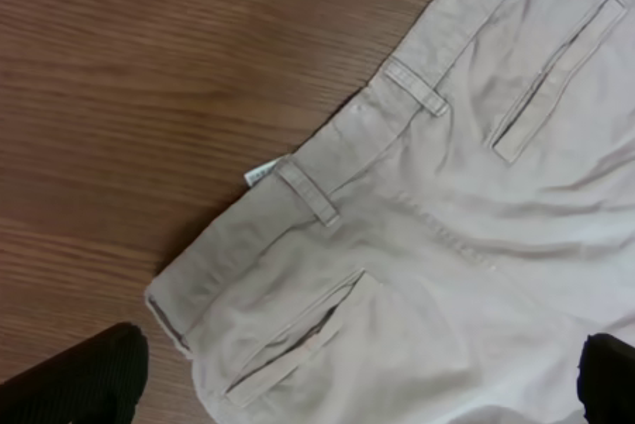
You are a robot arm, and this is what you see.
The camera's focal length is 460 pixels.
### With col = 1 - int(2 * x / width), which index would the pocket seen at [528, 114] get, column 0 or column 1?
Column 0

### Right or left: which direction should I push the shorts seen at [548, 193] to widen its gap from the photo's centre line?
Right

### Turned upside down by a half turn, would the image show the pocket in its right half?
No

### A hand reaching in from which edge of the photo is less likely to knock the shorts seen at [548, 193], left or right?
Left

